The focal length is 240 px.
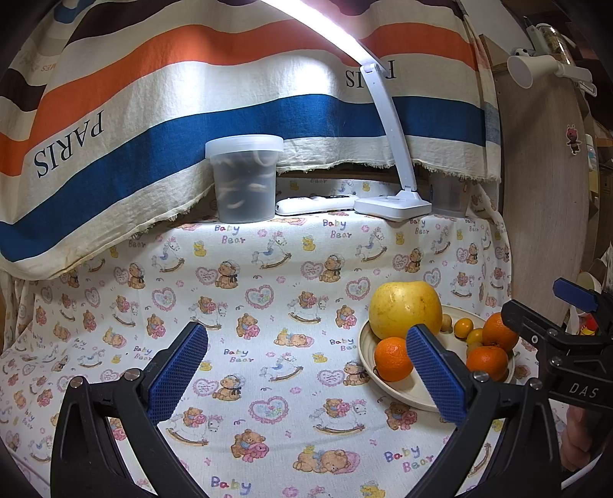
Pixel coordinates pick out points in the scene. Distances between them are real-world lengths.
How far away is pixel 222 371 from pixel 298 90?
0.370 meters

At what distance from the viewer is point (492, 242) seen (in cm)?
36.2

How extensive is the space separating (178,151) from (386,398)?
0.345 metres

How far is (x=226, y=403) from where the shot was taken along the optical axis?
0.184 meters

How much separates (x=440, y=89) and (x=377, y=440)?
16.93 inches

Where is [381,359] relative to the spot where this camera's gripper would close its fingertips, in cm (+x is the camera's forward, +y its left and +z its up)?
(6.9, -7.2, -6.2)

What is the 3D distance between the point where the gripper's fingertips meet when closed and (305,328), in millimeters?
181

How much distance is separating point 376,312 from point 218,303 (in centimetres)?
19.4

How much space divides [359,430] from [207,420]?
0.442 ft

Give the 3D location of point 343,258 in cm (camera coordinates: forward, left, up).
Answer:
(30.3, -4.9, -0.3)

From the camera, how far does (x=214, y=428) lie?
0.152 m

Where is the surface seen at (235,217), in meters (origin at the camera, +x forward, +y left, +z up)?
(0.281, 0.087, 0.048)

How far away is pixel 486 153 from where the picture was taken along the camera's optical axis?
25.4cm

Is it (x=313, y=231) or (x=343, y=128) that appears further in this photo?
(x=343, y=128)

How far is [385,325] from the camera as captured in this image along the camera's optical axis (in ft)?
0.751

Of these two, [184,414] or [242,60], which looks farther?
[242,60]

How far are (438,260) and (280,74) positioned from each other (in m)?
0.374

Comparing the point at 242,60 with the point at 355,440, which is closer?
the point at 355,440

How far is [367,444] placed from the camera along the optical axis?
140mm

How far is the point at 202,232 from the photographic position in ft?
0.859

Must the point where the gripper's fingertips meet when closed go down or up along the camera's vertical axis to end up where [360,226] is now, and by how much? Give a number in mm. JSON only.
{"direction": "up", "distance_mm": 73}

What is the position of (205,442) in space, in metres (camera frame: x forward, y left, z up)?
(0.136, 0.083, -0.155)

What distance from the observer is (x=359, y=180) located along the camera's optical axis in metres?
0.400

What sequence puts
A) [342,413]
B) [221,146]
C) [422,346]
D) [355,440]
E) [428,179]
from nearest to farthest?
[422,346]
[355,440]
[342,413]
[221,146]
[428,179]

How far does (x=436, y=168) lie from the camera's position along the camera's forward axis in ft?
0.995

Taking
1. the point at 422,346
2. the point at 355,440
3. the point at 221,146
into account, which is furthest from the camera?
the point at 221,146

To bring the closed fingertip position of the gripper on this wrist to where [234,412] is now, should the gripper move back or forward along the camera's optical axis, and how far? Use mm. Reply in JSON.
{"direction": "forward", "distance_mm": 44}
